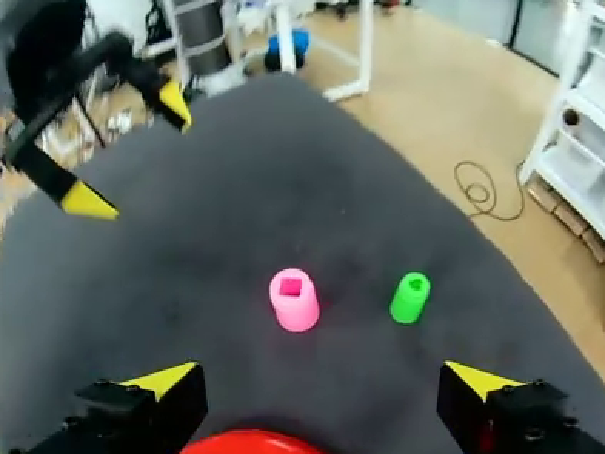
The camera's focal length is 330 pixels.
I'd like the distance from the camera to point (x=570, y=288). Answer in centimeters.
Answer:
98.7 cm
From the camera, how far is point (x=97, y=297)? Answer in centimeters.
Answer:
33.1 cm
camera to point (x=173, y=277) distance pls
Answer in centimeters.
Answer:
33.6 cm
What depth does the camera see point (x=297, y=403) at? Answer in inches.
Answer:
9.6 in
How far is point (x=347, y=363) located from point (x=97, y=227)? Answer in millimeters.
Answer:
381 mm
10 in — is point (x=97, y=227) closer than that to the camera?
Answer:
no
